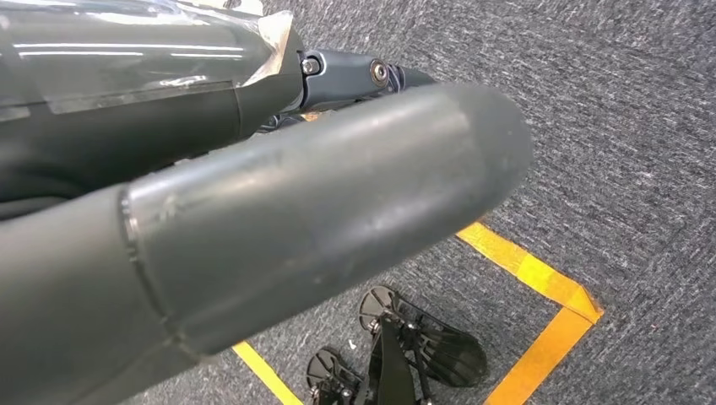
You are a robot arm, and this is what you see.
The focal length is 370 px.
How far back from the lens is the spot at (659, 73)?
about 7.5 inches
